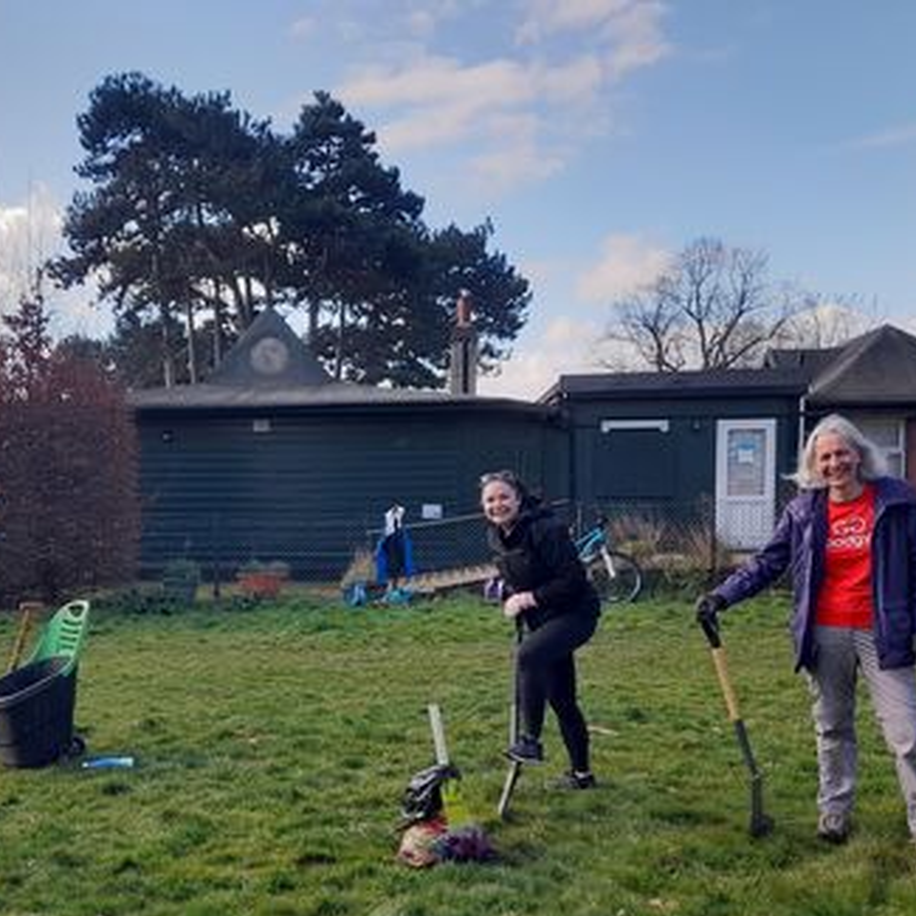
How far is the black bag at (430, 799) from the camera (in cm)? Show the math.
Opposite edges: (434, 763), (408, 828)
True size ≈ 29.1 cm
Apparent size = √((434 − 408)² + (828 − 763)²) = 70 px
Focal length ≈ 1120 px
Depth = focal length × true size / apparent size = 1120 × 29.1 / 70 = 465.6 cm
